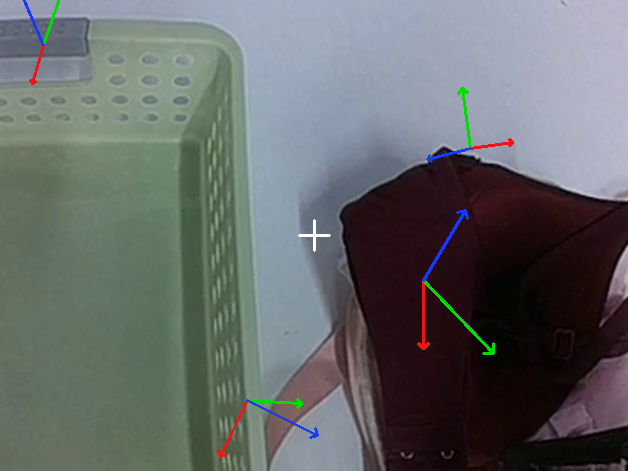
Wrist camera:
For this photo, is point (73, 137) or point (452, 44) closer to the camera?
Point (73, 137).
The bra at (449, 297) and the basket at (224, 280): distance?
Roughly 10 cm.
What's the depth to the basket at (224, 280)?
Roughly 23 cm.
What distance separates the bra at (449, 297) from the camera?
Roughly 27 cm.
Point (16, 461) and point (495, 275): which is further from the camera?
Point (495, 275).
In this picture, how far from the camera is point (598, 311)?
Roughly 28 cm.
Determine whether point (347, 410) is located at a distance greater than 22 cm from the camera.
Yes.
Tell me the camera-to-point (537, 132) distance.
Roughly 37 cm.
